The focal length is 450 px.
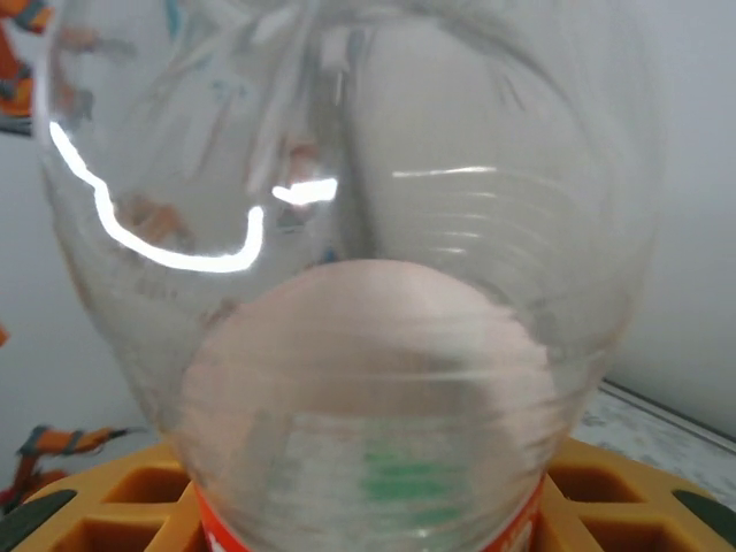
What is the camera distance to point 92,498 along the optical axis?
62mm

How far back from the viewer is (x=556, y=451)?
0.244ft

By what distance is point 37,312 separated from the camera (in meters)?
0.645

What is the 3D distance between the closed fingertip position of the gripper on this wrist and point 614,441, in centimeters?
58.8

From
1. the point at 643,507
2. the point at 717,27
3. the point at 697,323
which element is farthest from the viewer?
the point at 697,323

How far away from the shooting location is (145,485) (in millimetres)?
67

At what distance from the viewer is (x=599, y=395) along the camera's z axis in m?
0.624

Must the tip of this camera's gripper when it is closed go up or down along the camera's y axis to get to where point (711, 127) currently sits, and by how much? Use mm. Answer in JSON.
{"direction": "up", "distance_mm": 173}

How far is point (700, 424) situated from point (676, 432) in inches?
2.11

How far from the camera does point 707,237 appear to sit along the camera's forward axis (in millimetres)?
470

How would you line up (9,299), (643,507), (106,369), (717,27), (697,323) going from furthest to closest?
(106,369) > (9,299) > (697,323) > (717,27) > (643,507)

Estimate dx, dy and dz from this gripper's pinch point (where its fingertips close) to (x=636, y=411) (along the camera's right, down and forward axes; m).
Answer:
(0.350, 0.145, 0.496)

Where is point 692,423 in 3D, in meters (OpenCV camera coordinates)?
(0.416, 0.191, 0.577)

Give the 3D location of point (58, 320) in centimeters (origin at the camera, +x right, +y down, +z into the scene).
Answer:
(-46.0, 6.7, 66.4)

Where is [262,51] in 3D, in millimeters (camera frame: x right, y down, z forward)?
(-50, -104, 210)

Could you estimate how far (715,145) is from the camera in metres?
0.426

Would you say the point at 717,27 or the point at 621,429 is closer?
the point at 717,27

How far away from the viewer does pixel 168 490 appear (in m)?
0.070

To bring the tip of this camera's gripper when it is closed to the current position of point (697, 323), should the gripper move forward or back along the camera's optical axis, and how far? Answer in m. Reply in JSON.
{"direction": "forward", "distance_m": 0.430}

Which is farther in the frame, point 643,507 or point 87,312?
point 87,312

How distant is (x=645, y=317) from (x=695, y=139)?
0.768 ft

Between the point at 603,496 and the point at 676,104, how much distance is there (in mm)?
495

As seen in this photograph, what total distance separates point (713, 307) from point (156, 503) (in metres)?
0.603

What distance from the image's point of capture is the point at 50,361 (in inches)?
26.56

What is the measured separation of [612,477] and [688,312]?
0.571 metres

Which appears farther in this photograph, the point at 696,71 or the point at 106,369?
the point at 106,369

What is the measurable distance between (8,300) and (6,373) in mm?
110
